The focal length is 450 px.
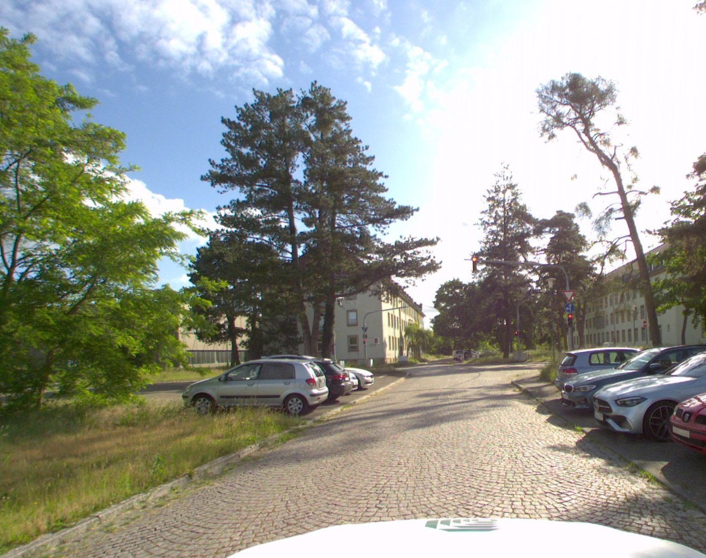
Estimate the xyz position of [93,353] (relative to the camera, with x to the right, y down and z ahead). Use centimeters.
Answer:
(-563, 176, 1150)

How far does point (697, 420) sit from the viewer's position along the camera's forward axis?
4.52 metres

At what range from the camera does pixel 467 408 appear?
35.6ft

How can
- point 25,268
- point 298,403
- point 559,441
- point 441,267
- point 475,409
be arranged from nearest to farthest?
point 559,441 < point 475,409 < point 298,403 < point 25,268 < point 441,267

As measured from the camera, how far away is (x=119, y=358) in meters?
11.5

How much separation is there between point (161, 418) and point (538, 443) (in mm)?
8699

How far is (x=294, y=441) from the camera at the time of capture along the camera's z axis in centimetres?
865

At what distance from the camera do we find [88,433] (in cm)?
1031

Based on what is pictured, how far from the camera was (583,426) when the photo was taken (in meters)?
7.61

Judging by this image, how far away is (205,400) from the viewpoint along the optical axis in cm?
1275

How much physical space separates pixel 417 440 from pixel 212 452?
10.5 ft

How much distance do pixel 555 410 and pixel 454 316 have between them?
5693 centimetres

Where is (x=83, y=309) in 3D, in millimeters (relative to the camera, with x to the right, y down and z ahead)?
(-7069, 953, 14201)

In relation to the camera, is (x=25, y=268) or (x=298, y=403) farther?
(x=25, y=268)

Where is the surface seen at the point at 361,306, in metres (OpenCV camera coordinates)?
(1.59, 3.81, 62.58)

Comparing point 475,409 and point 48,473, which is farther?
point 475,409

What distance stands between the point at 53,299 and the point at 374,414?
7286 mm

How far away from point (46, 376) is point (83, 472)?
7.59 metres

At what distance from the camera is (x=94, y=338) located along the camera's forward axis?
1179 cm

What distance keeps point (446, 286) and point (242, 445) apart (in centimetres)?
6400

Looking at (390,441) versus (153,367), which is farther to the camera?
(153,367)

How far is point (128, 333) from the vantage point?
1407 cm

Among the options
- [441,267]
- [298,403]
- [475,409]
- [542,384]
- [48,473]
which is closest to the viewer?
[48,473]
